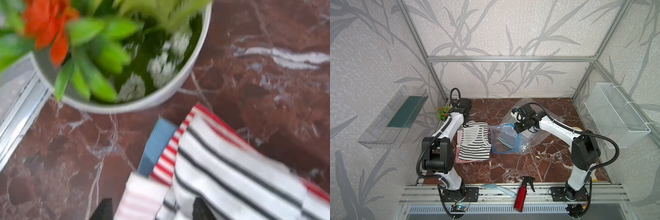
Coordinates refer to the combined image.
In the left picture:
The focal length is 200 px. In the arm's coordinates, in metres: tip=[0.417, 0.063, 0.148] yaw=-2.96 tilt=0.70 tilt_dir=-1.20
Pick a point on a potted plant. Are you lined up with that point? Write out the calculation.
Potted plant: pixel (113, 39)
Spot straight below the gripper: (167, 177)
Error right in the image ~ -0.017 m
Error up in the image ~ 0.076 m
Image right, in the arm's axes = (cos(yaw), sin(yaw)) = (cos(-2.96), sin(-2.96)) = (-0.984, -0.181)
Image up, in the arm's axes = (-sin(yaw), cos(yaw)) = (0.181, -0.984)
Move = error right * image right + error up * image up = -0.017 * (-0.984, -0.181) + 0.076 * (0.181, -0.984) = (0.030, -0.072) m
Target = tip + move = (0.417, 0.063) + (0.030, -0.072) = (0.447, -0.009) m
Distance to move = sqrt(0.030**2 + (-0.072)**2) = 0.078 m
Lined up (within 0.02 m)? 0.078 >= 0.02, so no
